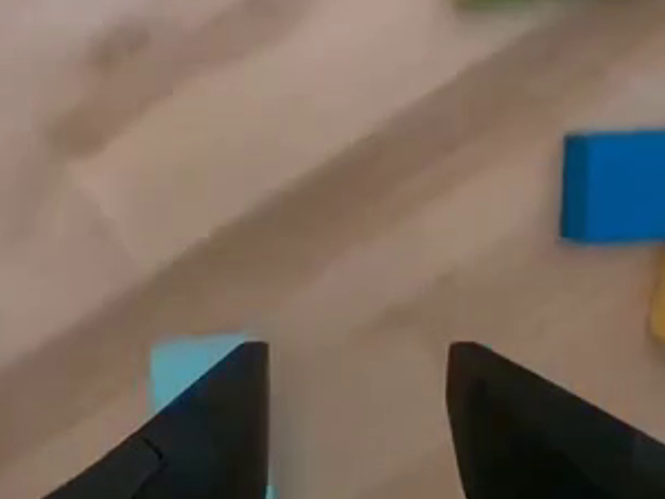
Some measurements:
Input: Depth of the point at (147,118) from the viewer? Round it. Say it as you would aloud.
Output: Eighteen centimetres
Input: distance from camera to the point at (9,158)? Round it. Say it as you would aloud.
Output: Eighteen centimetres
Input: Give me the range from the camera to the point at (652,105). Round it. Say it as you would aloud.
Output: Twenty centimetres
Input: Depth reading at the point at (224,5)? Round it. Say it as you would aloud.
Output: Eighteen centimetres
